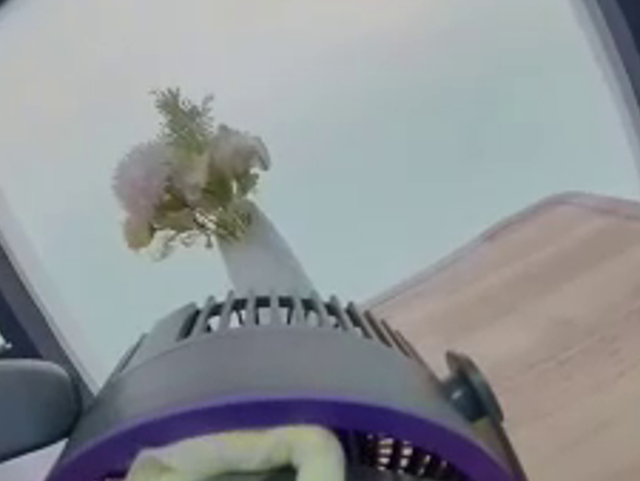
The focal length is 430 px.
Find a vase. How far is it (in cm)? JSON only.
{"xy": [263, 266], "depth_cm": 40.5}
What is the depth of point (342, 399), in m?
0.09
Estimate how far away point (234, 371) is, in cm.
9.5
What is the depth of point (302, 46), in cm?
89.3
